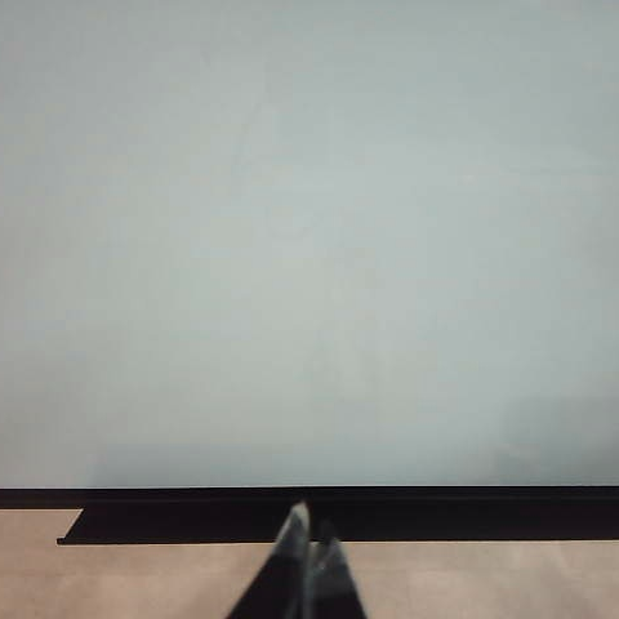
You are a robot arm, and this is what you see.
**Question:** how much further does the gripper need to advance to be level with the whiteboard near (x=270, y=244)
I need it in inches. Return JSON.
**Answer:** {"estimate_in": 15.0}

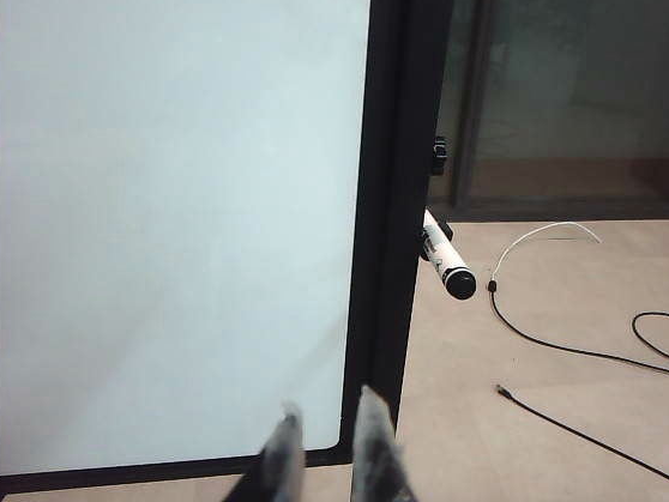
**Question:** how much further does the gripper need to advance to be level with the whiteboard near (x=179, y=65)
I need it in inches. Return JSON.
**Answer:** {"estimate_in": 7.4}

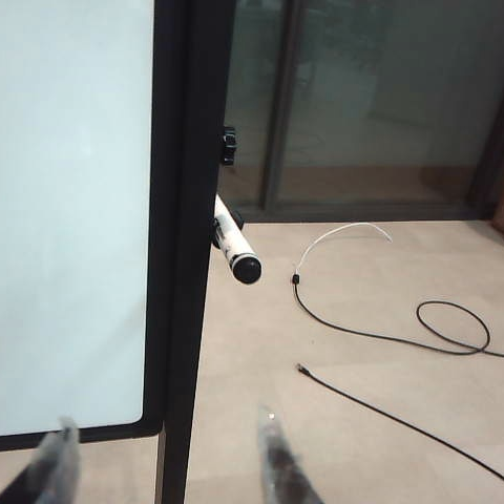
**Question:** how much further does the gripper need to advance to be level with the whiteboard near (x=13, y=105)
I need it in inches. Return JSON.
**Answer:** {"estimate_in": 6.9}

